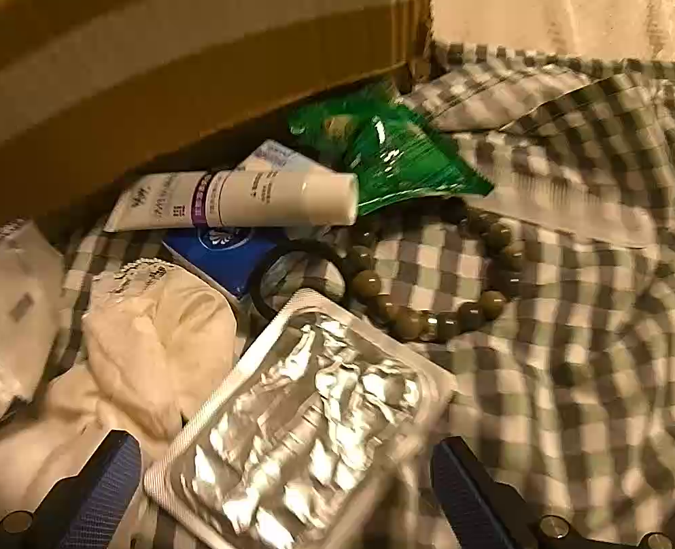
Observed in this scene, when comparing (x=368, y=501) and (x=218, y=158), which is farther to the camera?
(x=218, y=158)

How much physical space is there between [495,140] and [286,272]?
0.449ft

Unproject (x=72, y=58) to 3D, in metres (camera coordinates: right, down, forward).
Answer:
(-0.093, -0.083, 0.116)

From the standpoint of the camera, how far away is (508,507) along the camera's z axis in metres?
0.076

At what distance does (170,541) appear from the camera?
11.9 cm

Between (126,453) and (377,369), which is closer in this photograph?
(126,453)

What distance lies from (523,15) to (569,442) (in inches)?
12.70

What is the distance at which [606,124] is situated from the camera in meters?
0.177

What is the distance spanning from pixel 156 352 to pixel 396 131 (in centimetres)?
14.1

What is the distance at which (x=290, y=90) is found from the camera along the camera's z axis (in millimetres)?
180

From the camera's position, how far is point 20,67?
0.344 feet

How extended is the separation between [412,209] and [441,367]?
0.078 meters

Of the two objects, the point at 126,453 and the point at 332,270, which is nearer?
the point at 126,453

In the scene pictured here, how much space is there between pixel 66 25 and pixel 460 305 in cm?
19.0

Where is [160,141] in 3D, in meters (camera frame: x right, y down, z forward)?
(-0.078, -0.062, 0.171)

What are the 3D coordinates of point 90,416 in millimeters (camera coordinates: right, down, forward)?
(-90, 50, 126)

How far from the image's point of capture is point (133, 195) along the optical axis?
0.181m

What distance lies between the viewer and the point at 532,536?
66 mm

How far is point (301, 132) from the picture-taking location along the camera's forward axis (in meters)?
0.195

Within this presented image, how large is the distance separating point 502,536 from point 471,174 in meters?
0.161

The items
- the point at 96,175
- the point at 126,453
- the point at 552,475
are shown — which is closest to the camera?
the point at 126,453

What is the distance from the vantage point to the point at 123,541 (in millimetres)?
116

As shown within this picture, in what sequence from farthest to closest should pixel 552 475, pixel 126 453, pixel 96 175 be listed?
pixel 96 175
pixel 552 475
pixel 126 453
